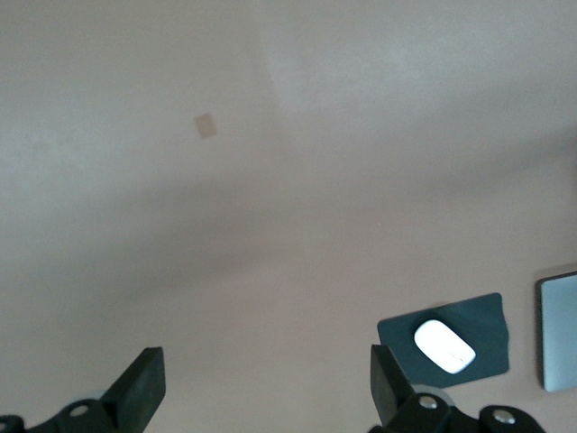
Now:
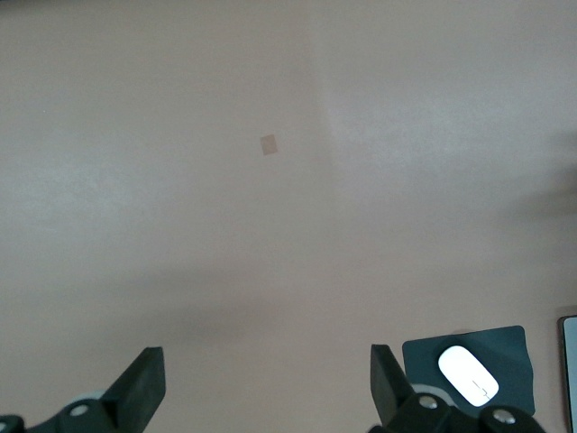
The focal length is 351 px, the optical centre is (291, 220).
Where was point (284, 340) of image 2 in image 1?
[253, 333]
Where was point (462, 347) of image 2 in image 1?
[438, 321]
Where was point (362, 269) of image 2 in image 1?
[329, 254]
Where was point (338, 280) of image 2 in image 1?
[304, 268]
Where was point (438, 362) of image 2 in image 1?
[414, 337]
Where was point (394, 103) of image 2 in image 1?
[351, 59]
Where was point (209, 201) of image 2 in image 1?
[148, 199]
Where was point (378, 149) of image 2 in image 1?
[336, 118]
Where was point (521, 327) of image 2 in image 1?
[498, 294]
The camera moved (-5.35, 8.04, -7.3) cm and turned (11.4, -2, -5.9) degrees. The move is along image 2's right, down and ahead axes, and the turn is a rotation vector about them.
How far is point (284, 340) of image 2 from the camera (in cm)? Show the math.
In image 1: (253, 333)
Lens distortion: small
With the camera's turn undone = (253, 333) rotated by (-11.4, 2, 5.9) degrees = (246, 411)
Disparity in y = 411 - 340 = 71 px
Pixels from centre = 411 - 220 = 191 px
Depth = (focal length · move down - pixels from centre · move ahead) / disparity = (351 · 8.04 - 191 · (-7.3)) / 71 = (2822.04 - (-1394.3)) / 71 = 4216.34 / 71 = 59.4 cm
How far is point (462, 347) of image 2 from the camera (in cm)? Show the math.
In image 1: (438, 321)
Lens distortion: small
With the camera's turn undone = (438, 321) rotated by (-11.4, 2, 5.9) degrees = (450, 422)
Disparity in y = 422 - 347 = 75 px
Pixels from centre = 422 - 220 = 202 px
Depth = (focal length · move down - pixels from centre · move ahead) / disparity = (351 · 8.04 - 202 · (-7.3)) / 75 = (2822.04 - (-1474.6)) / 75 = 4296.64 / 75 = 57.3 cm
